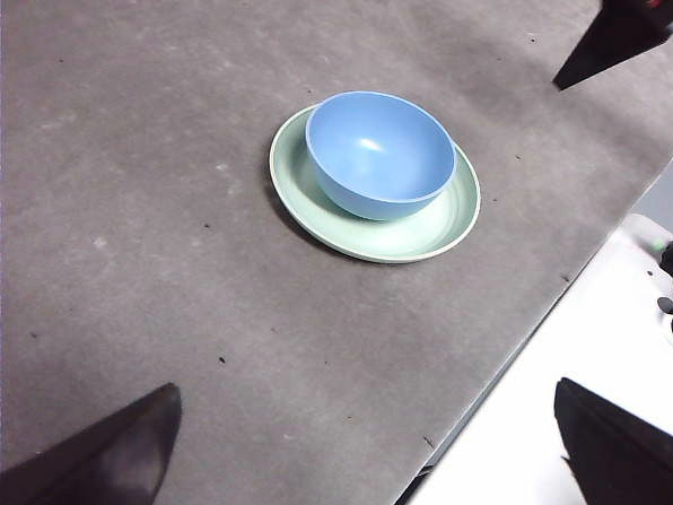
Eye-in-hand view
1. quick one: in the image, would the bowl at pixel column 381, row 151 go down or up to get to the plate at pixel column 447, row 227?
down
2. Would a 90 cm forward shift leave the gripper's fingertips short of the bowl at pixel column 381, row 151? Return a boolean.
false
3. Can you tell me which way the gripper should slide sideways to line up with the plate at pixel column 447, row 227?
right
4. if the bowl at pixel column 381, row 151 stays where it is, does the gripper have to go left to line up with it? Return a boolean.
false
